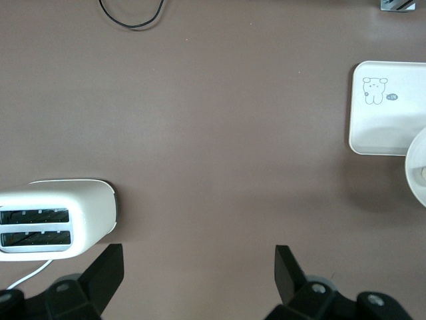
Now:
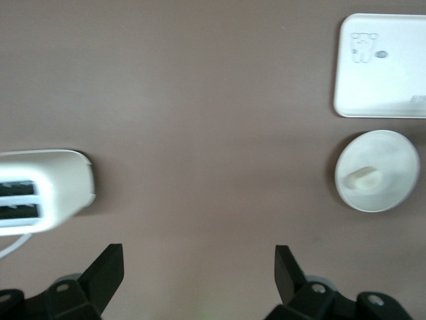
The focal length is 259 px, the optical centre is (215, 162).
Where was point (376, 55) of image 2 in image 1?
[387, 98]
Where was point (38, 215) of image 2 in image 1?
[66, 242]
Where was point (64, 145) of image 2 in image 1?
[91, 174]
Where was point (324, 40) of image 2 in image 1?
[338, 83]
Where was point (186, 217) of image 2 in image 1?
[204, 248]
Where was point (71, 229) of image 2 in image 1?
[91, 256]
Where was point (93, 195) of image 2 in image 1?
[115, 223]
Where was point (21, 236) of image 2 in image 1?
[46, 262]
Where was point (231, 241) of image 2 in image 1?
[247, 274]
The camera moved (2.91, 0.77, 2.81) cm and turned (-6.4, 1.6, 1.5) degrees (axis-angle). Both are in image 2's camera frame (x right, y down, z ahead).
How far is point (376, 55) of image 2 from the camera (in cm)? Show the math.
Match in image 1: (387, 98)
Lens distortion: small
With the camera's turn undone = (387, 98) rotated by (6.4, -1.6, -1.5) degrees = (380, 63)
Shift in y = 63 - 55 = 8 px, too small to triangulate
Estimated depth ≈ 57.5 cm
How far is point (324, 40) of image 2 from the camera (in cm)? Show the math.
Match in image 1: (338, 83)
Lens distortion: small
With the camera's turn undone = (338, 83) rotated by (6.4, -1.6, -1.5) degrees = (332, 48)
Shift in x = 332 - 324 = 8 px, too small to triangulate
Estimated depth ≈ 56.8 cm
